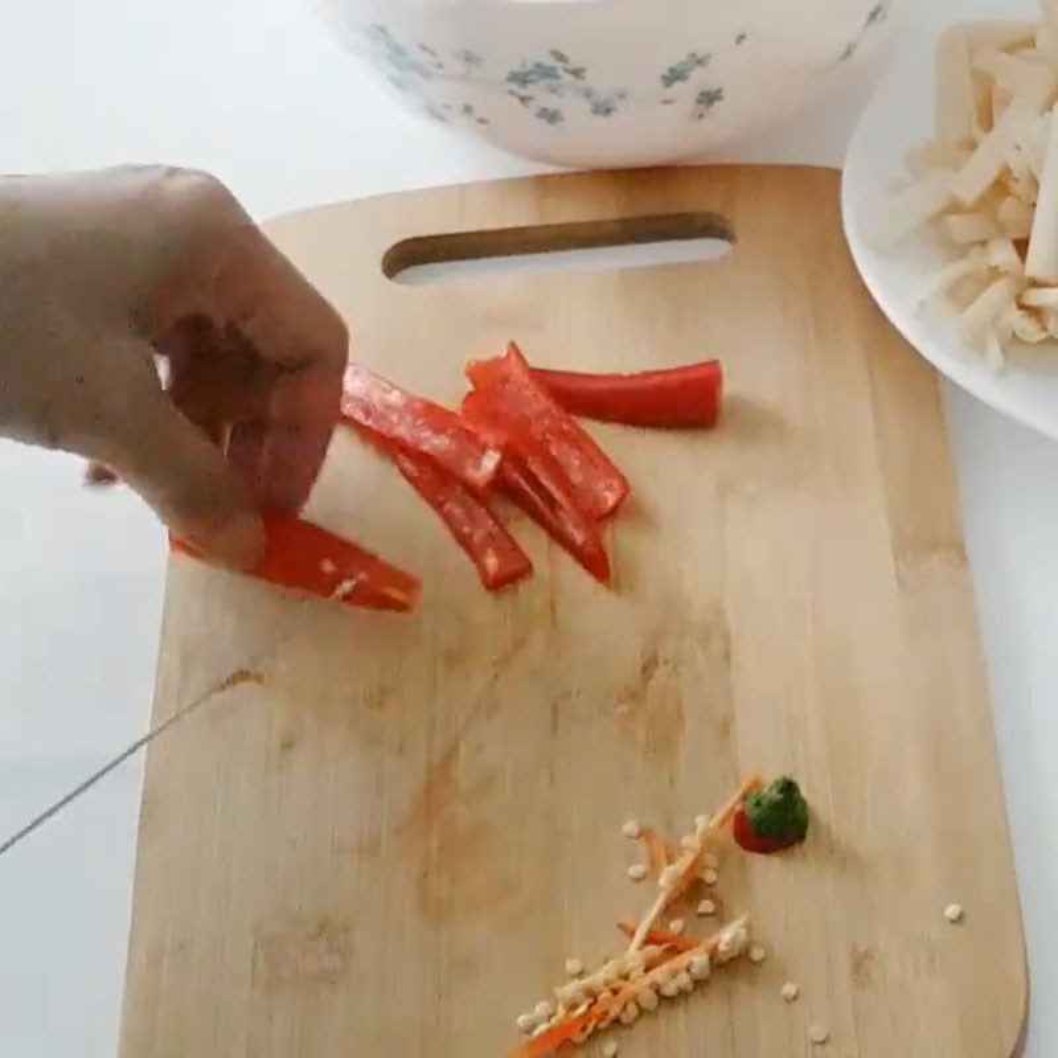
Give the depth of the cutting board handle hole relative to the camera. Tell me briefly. 73.9 centimetres from the camera.
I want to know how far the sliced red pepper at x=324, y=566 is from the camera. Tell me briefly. The depth is 67.7 centimetres.
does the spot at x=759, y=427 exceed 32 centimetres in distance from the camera yes
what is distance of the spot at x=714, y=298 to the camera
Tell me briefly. About 71.3 centimetres from the camera.
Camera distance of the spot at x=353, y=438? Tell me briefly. The spot at x=353, y=438 sits about 70.2 centimetres away.
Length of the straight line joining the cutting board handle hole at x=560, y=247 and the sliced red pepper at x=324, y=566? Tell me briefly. Roughly 12.9 centimetres.
